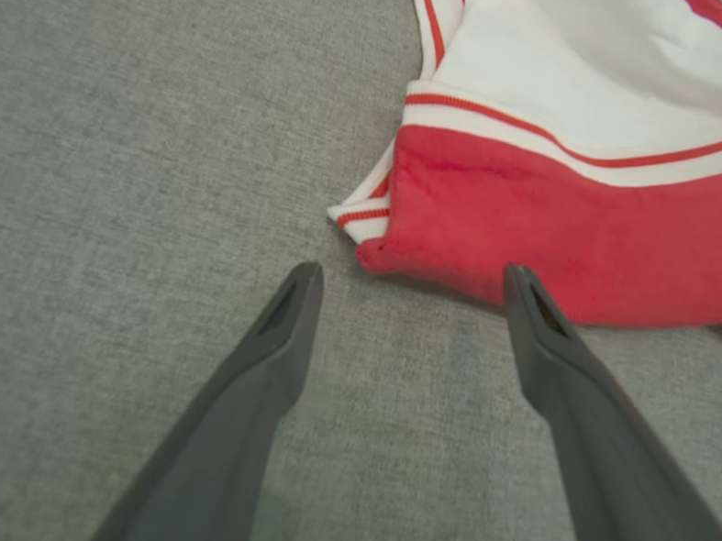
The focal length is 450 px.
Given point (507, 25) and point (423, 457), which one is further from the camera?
point (507, 25)

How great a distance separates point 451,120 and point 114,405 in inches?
4.29

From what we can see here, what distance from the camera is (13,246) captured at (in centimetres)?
10.1

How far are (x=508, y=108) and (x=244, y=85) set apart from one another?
81 millimetres

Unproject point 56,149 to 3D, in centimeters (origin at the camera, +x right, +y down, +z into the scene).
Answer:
(-7.3, -2.9, 11.0)

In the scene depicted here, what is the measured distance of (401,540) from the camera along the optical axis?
4.08 inches

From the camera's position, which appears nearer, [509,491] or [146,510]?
[146,510]

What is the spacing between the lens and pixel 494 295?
12.3 centimetres

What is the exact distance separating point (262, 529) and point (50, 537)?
3.9 cm

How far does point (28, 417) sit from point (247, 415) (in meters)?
0.05

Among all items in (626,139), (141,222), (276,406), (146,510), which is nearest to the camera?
(146,510)

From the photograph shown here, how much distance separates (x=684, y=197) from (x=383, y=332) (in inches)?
4.58

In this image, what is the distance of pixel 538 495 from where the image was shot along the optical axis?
0.377 feet

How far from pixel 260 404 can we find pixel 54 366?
51 mm

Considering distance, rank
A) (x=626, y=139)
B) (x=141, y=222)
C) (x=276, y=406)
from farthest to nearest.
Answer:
1. (x=626, y=139)
2. (x=141, y=222)
3. (x=276, y=406)

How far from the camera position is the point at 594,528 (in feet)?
0.20

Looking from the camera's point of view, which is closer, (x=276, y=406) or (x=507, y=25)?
(x=276, y=406)

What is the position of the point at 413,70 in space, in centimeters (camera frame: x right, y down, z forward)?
(1.9, -7.1, 15.5)

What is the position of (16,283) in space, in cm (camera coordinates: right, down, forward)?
(-7.3, 0.3, 9.9)

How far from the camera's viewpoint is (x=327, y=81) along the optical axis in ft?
0.46

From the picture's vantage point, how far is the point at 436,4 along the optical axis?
0.17m

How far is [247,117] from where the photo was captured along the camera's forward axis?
0.420 ft

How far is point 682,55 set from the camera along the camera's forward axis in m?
0.16
